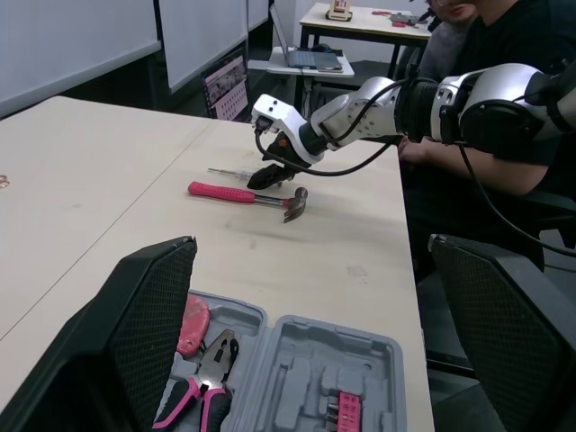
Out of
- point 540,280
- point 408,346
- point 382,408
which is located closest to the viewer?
point 540,280

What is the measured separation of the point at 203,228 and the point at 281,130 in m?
0.17

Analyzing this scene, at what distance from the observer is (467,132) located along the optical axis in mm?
344

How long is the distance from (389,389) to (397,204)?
0.943 ft

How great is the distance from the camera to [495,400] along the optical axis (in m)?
0.07

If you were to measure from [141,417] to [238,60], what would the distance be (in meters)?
1.16

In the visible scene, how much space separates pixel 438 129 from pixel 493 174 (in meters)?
0.48

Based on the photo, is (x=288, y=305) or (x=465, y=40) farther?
(x=465, y=40)

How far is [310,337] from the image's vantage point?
1.073 ft

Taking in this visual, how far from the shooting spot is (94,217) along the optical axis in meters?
0.48

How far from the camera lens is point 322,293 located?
381 millimetres

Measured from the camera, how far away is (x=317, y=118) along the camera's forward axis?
479 mm

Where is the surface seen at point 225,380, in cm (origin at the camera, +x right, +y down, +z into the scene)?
(-5.3, 13.6, 28.8)

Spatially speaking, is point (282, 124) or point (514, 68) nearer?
point (514, 68)

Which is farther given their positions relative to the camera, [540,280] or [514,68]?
[514,68]

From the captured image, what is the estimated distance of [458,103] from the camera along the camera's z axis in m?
0.35

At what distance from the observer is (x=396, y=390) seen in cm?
28.4

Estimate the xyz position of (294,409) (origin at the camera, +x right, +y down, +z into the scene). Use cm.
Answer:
(0.4, 14.9, 26.9)

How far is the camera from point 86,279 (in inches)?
15.24

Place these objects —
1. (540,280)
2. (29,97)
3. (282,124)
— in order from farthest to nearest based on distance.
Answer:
(29,97), (282,124), (540,280)

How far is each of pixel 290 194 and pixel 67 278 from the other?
0.30 m

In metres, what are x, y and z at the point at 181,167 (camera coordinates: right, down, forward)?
(-0.180, -0.076, 0.591)

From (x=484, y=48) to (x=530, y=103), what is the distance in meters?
0.62
